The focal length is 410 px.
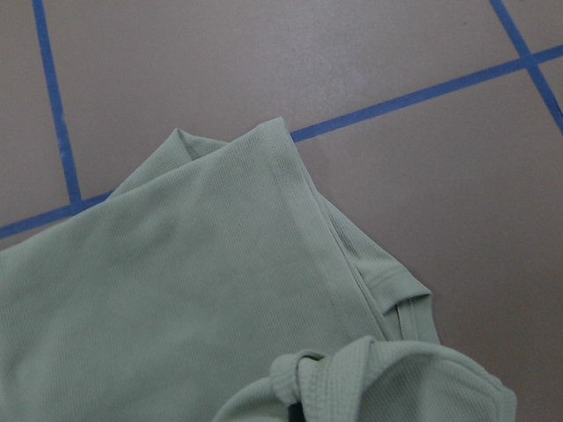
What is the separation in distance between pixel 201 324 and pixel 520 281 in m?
0.23

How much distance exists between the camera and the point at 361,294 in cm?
27.8

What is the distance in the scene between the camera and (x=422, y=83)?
0.34 meters

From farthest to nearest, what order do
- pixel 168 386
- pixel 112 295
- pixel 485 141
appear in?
pixel 485 141 → pixel 112 295 → pixel 168 386

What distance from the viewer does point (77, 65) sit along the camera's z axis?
362mm

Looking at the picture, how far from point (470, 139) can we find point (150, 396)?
303 millimetres

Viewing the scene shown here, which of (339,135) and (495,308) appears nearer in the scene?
(495,308)

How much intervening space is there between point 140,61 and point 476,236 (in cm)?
31.3

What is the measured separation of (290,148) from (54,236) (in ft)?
0.62

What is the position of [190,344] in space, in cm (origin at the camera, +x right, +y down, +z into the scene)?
(-6.4, 9.3, 28.1)

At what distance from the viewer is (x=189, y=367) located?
0.911 ft

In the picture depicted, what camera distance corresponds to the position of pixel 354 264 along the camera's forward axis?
0.29 meters

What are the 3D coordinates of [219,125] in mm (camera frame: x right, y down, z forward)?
(-52, -69, 334)

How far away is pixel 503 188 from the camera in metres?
0.31

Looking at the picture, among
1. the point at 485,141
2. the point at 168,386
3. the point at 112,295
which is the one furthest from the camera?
the point at 485,141

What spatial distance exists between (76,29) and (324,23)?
22.7 centimetres

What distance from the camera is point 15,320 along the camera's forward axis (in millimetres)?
306

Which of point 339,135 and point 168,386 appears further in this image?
point 339,135

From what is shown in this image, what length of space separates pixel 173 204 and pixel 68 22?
0.22m

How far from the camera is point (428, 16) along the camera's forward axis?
1.156 feet

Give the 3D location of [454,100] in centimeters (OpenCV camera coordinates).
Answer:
(13.9, -8.9, 33.0)

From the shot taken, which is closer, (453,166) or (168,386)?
(168,386)

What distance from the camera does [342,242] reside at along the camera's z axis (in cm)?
29.7
